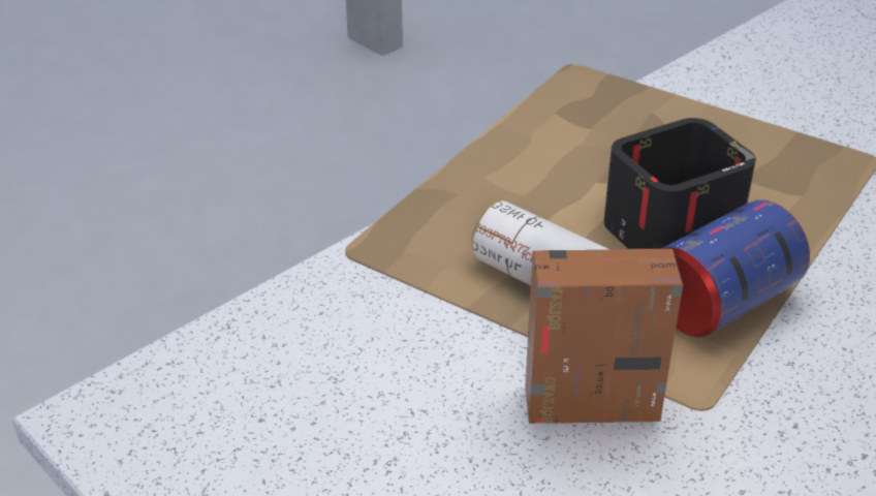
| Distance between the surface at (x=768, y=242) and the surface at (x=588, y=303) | 20.0 cm |
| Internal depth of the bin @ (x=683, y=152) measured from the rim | 7.0 cm |
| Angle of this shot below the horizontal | 38° |
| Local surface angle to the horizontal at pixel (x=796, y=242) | 51° |
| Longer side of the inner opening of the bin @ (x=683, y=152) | 8.6 cm |
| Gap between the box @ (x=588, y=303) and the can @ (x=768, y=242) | 5.5 cm |
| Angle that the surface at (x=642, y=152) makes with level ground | 90° |
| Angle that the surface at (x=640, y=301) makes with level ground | 90° |
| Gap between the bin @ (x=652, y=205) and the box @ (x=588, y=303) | 14.0 cm |
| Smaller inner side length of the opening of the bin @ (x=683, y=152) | 7.0 cm |
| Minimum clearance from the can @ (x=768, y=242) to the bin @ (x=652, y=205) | 1.2 cm |
